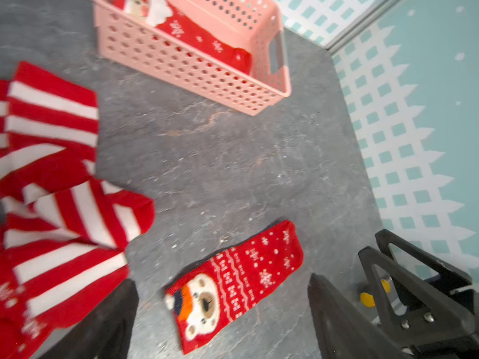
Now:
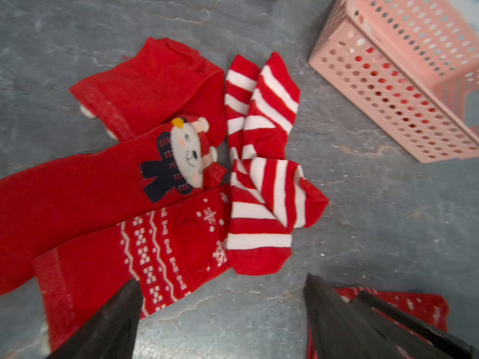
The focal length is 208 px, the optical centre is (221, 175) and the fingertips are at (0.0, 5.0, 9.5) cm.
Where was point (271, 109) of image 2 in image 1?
[53, 128]
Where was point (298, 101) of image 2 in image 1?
[97, 103]
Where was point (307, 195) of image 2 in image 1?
[127, 205]
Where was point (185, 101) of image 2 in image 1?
out of view
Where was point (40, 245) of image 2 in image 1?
out of view
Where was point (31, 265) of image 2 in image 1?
out of view
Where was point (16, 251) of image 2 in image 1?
out of view
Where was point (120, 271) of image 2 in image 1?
out of view
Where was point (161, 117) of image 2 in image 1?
out of view
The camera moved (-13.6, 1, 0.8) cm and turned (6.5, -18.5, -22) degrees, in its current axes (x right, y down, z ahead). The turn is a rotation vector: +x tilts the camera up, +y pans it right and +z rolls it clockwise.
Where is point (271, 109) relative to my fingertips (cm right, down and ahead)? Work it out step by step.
Same point in image 1: (53, 128)
Lens distortion: small
With the camera's turn undone = (53, 128) rotated by (-6.5, 18.5, 22) degrees = (164, 120)
Shift in x = 164 - 271 = -107 px
Pixels from centre = 164 - 221 = -57 px
Depth = (focal length * move right - pixels from centre * move ahead) / shift = (208 * (-13.6) - (-57) * 0.8) / (-107) = (-2828.8 - (-45.6)) / (-107) = -2783.2 / (-107) = 26.0 cm
Right of the camera: about 6.3 cm
Down from the camera: about -7.7 cm
Offset = (right, down, depth) - fingertips = (6.3, -7.7, 26.0) - (0.0, 5.0, 9.5) = (6.3, -12.7, 16.5) cm
Would closing now pinch that exact spot? no
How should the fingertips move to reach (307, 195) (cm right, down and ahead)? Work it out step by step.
Same point in image 1: (127, 205)
Lens distortion: small
With the camera's turn undone = (127, 205) rotated by (-6.5, 18.5, 22) degrees = (189, 203)
Shift in x = 189 - 307 = -118 px
Pixels from centre = 189 - 221 = -32 px
Depth = (focal length * move right - pixels from centre * move ahead) / shift = (208 * (-13.6) - (-32) * 0.8) / (-118) = (-2828.8 - (-25.6)) / (-118) = -2803.2 / (-118) = 23.8 cm
Right of the camera: about 9.8 cm
Down from the camera: about 2.1 cm
Offset = (right, down, depth) - fingertips = (9.8, 2.1, 23.8) - (0.0, 5.0, 9.5) = (9.8, -2.9, 14.3) cm
Would closing now pinch that exact spot? no
